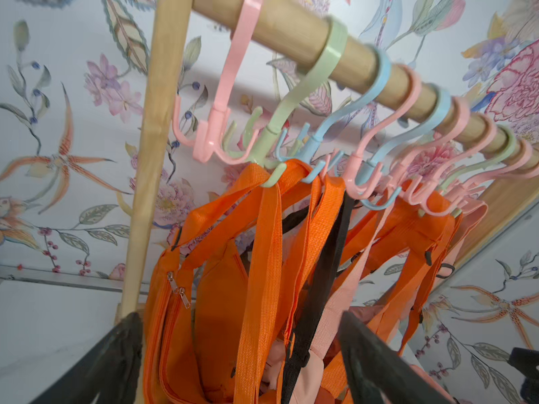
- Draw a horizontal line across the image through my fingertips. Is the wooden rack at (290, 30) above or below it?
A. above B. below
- A.
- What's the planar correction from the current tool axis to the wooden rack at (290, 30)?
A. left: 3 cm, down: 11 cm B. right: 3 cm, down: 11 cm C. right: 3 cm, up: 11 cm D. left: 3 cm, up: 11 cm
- C.
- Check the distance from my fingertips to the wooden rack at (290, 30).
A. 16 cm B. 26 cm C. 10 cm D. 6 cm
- A.
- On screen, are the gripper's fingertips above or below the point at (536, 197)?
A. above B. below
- B.
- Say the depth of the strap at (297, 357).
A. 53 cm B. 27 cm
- B.
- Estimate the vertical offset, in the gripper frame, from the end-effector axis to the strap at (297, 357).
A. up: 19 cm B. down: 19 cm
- B.
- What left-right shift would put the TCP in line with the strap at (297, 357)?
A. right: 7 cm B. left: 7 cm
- A.
